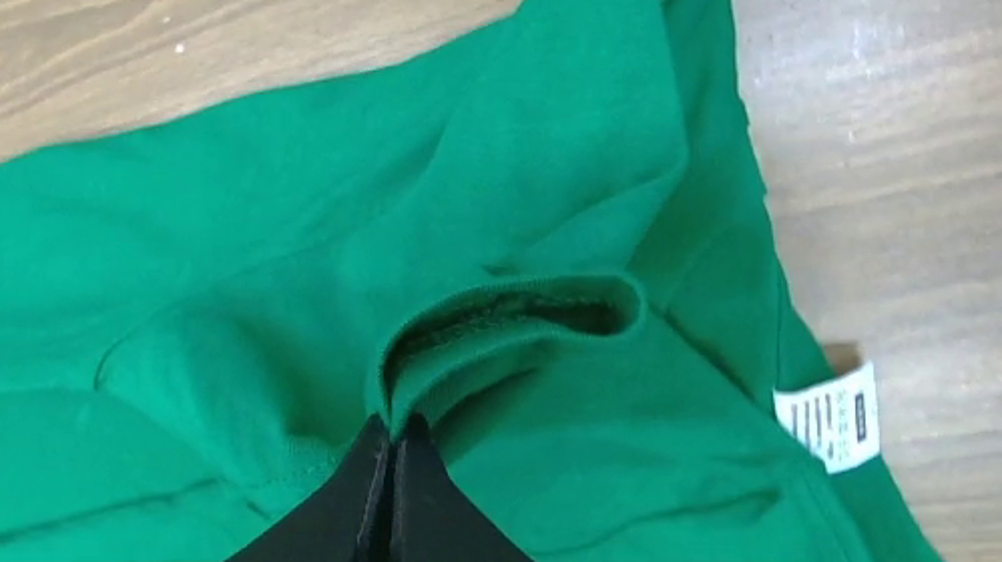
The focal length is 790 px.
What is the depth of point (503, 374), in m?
0.170
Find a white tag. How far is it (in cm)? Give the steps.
Position in the image: (832, 418)
Edge pixels: (793, 436), (875, 410)
Size in the image = sqrt((875 - 793)^2 + (436 - 410)^2) = 86 px
Physical size: about 2.5 cm
Depth = focal length * physical size / size in the image = 790 * 2.5 / 86 = 23.0 cm
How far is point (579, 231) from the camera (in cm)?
22.5
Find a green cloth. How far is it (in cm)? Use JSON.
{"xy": [99, 352], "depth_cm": 30.9}
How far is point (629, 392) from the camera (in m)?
0.241
